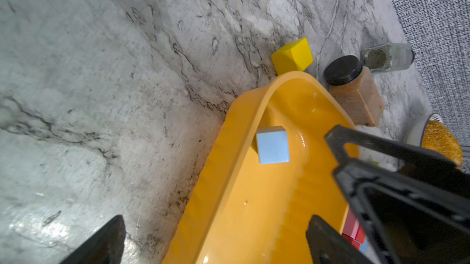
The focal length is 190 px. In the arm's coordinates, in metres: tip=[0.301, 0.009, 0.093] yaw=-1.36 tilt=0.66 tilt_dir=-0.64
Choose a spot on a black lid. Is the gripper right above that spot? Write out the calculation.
Black lid: at (344, 69)
Where the gripper would land: (166, 175)
Gap right in the image ≈ 0.232 m
Gap up in the image ≈ 0.104 m
Image right, in the arm's axes = (cos(yaw), sin(yaw)) = (cos(-1.36), sin(-1.36)) = (0.209, -0.978)
Image up, in the arm's axes = (-sin(yaw), cos(yaw)) = (0.978, 0.209)
Move = gap right × image right + gap up × image up = 0.232 × (0.209, -0.978) + 0.104 × (0.978, 0.209) = (0.150, -0.205) m
Target = tip + move = (0.301, 0.009) + (0.150, -0.205) = (0.451, -0.196) m
Distance to move = √(0.150² + (-0.205)²) = 0.254 m
Lined up (within 0.02 m)? 0.254 ≥ 0.02, so no
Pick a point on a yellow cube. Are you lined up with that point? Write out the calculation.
Yellow cube: at (293, 56)
Where the gripper would land: (166, 175)
Gap right in the image ≈ 0.130 m
Gap up in the image ≈ 0.107 m
Image right, in the arm's axes = (cos(yaw), sin(yaw)) = (cos(-1.36), sin(-1.36)) = (0.209, -0.978)
Image up, in the arm's axes = (-sin(yaw), cos(yaw)) = (0.978, 0.209)
Move = gap right × image right + gap up × image up = 0.130 × (0.209, -0.978) + 0.107 × (0.978, 0.209) = (0.132, -0.105) m
Target = tip + move = (0.301, 0.009) + (0.132, -0.105) = (0.433, -0.096) m
Distance to move = √(0.132² + (-0.105)²) = 0.169 m
Lined up (within 0.02 m)? 0.169 ≥ 0.02, so no
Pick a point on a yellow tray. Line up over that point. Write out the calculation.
Yellow tray: at (239, 238)
Where the gripper would land: (166, 175)
Gap right in the image ≈ 0.080 m
Gap up in the image ≈ -0.081 m
Image right, in the arm's axes = (cos(yaw), sin(yaw)) = (cos(-1.36), sin(-1.36)) = (0.209, -0.978)
Image up, in the arm's axes = (-sin(yaw), cos(yaw)) = (0.978, 0.209)
Move = gap right × image right + gap up × image up = 0.080 × (0.209, -0.978) + (-0.081) × (0.978, 0.209) = (-0.062, -0.095) m
Target = tip + move = (0.301, 0.009) + (-0.062, -0.095) = (0.239, -0.086) m
Distance to move = √((-0.062)² + (-0.095)²) = 0.113 m
Already lined up (within 0.02 m)? 0.113 ≥ 0.02, so no
